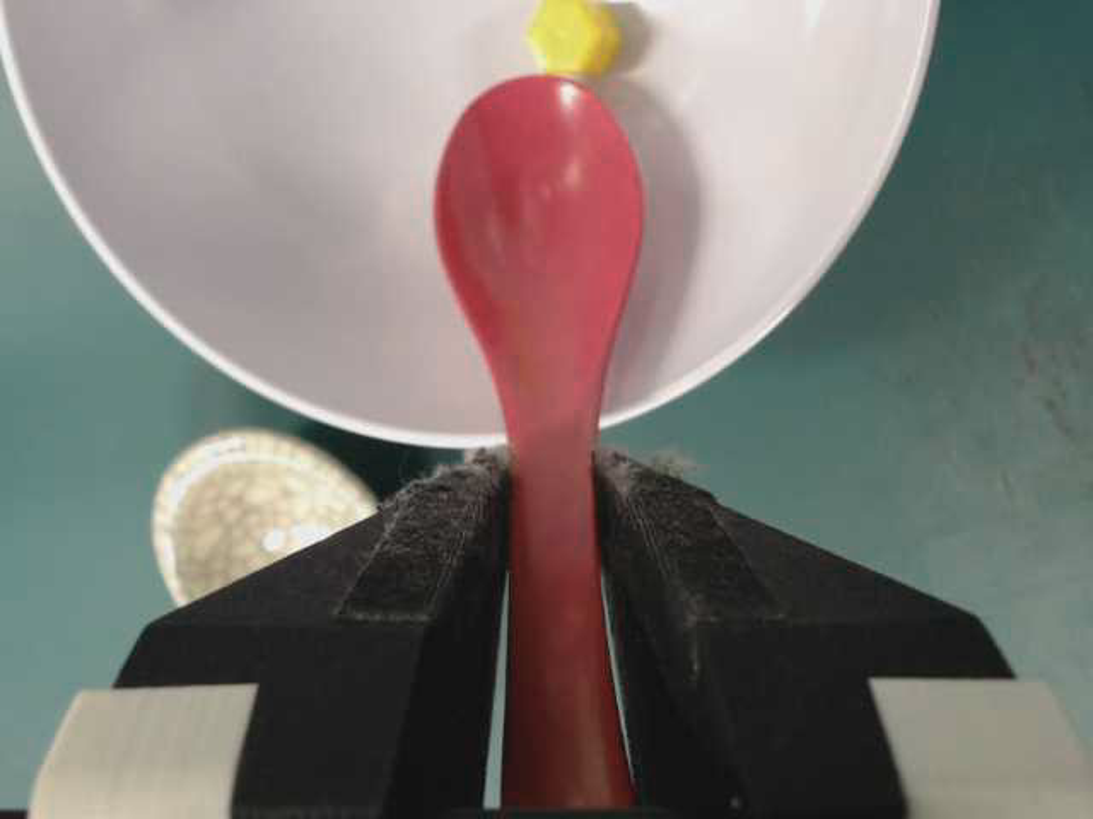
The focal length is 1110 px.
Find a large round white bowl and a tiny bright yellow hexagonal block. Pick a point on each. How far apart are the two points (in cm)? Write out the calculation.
Large round white bowl: at (258, 205), depth ~ 20.3 cm
Tiny bright yellow hexagonal block: at (574, 33), depth ~ 19.3 cm
Difference across the image ~ 6.4 cm
Depth difference = 20.3 - 19.3 = 1.0 cm
Distance = sqrt(difference across the image**2 + depth difference**2) = sqrt(6.4**2 + 1.0**2) = 6.5 cm
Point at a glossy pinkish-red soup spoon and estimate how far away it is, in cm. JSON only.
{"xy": [538, 222], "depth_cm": 16.8}
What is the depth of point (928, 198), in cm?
21.9
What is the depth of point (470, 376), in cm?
19.8
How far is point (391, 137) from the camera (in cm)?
21.3
